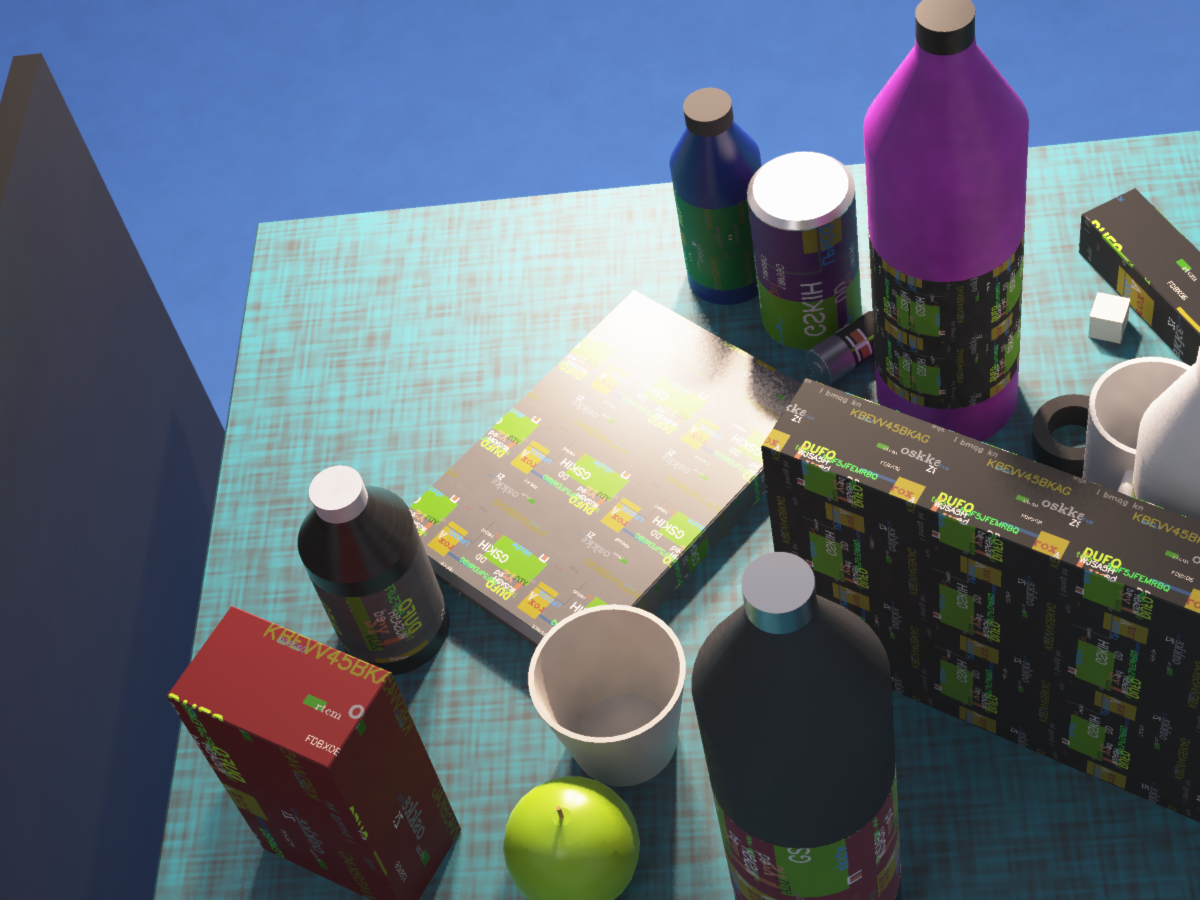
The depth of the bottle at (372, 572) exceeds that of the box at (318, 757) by 15 cm.
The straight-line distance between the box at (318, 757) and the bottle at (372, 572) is 17 cm.
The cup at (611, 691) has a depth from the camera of 113 cm.
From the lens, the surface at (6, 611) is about 118 cm away.
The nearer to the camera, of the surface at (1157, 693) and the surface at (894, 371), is the surface at (1157, 693).
